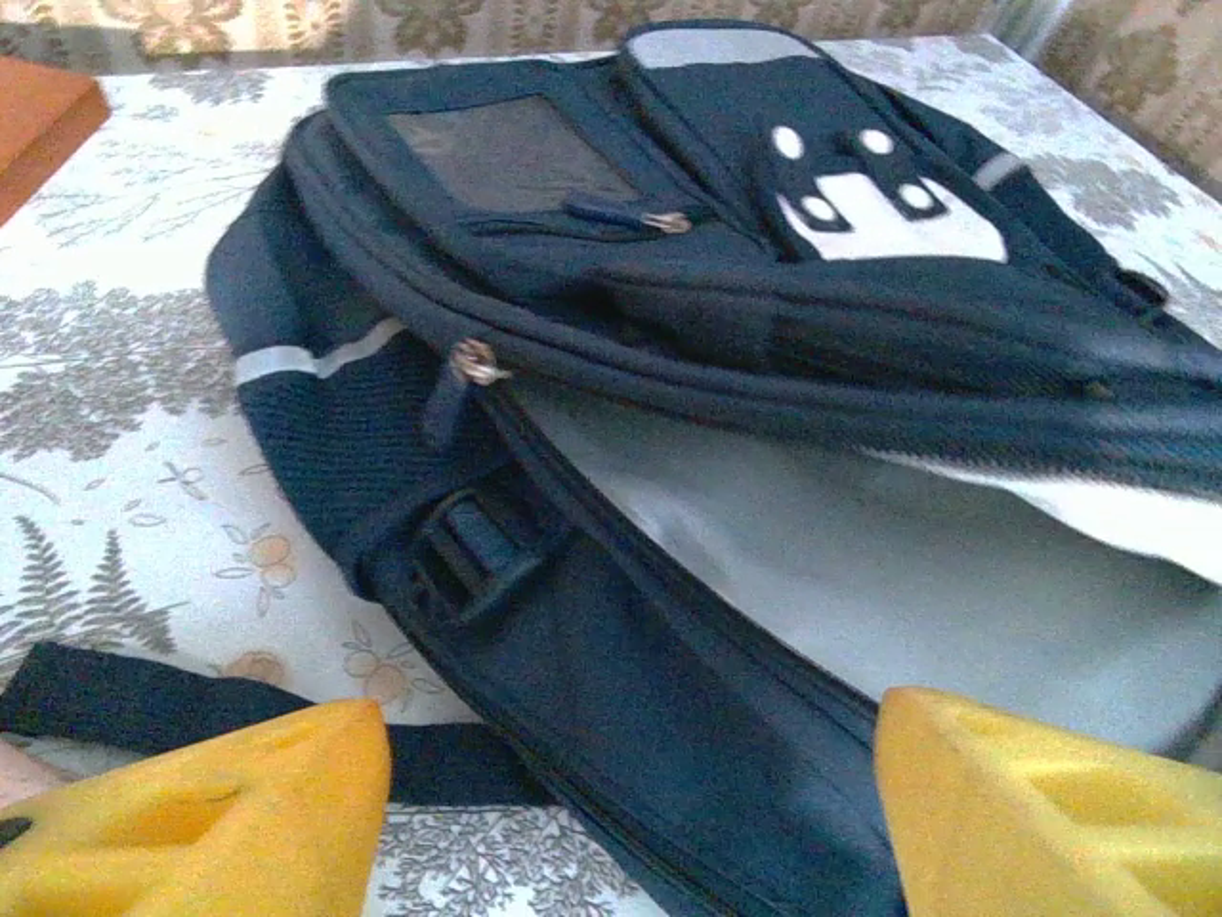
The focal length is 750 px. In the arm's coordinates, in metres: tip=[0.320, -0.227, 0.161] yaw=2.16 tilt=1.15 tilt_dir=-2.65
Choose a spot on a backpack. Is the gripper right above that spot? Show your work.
Backpack: at (697, 247)
Going straight down, the gripper lands at: (520, 910)
Offset right in the picture ≈ 0.042 m
Offset up in the picture ≈ 0.198 m
Picture right, in the arm's axes = (cos(yaw), sin(yaw)) = (cos(2.16), sin(2.16)) = (-0.556, 0.831)
Picture up, in the arm's axes = (-sin(yaw), cos(yaw)) = (-0.831, -0.556)
Move = offset right * picture right + offset up * picture up = 0.042 * (-0.556, 0.831) + 0.198 * (-0.831, -0.556) = (-0.188, -0.075) m
Target = tip + move = (0.320, -0.227) + (-0.188, -0.075) = (0.132, -0.302) m
Length of the move = sqrt((-0.188)^2 + (-0.075)^2) = 0.202 m
Lined up (within 0.02 m)? 0.202 >= 0.02, so no
